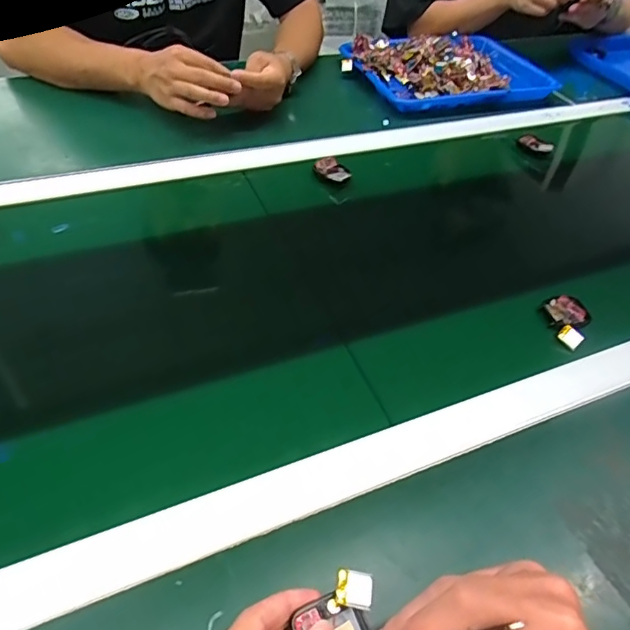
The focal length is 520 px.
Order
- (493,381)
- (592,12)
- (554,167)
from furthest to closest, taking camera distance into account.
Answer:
(554,167) > (592,12) > (493,381)

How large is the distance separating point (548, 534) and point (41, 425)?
774 millimetres

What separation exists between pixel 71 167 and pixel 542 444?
61.3cm

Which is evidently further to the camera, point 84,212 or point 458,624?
point 84,212

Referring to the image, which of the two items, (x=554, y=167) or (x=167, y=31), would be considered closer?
(x=167, y=31)

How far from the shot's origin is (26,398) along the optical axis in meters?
0.827

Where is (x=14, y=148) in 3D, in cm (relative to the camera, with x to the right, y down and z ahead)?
(-37.6, -20.8, 64.4)

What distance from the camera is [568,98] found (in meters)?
0.899

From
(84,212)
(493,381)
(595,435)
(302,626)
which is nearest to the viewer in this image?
(302,626)

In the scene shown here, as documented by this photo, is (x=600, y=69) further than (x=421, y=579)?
Yes

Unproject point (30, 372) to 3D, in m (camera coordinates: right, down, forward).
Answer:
(-0.456, 0.092, 0.827)

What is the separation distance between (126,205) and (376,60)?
525 millimetres

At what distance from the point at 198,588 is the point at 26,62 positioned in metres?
0.772

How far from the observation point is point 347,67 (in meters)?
0.871

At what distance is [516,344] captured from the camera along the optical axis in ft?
1.772

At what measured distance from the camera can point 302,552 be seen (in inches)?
13.80

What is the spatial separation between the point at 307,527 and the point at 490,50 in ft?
3.272

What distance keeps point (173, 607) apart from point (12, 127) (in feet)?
2.106

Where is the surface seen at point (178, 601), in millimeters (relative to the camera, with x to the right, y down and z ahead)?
(-85, 180, 324)

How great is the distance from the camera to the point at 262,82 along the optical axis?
0.690 m

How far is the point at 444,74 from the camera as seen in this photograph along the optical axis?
0.843 m

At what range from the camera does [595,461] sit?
421mm

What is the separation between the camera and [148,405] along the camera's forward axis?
1.602 feet
